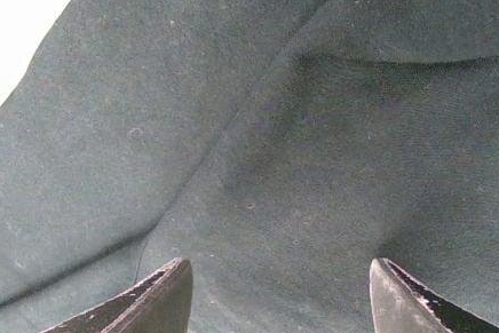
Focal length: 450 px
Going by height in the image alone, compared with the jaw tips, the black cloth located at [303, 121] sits higher.
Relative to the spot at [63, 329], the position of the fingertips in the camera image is higher.
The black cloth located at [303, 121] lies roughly 4.9 centimeters from the fingertips.
